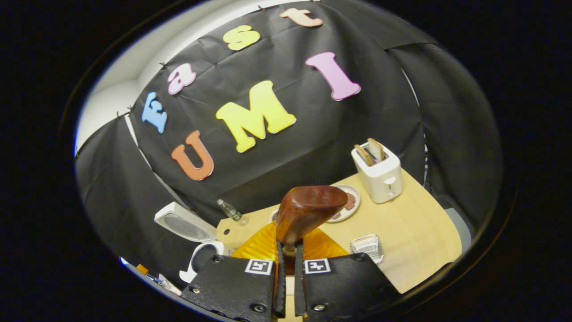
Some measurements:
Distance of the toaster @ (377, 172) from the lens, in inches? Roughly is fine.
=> 15 in.
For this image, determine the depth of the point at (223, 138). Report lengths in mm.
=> About 736 mm.
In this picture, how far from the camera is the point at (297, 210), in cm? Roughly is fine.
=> Estimated at 7 cm.
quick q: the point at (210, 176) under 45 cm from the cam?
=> No
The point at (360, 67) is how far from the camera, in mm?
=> It's 535 mm away.
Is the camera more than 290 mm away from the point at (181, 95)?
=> Yes
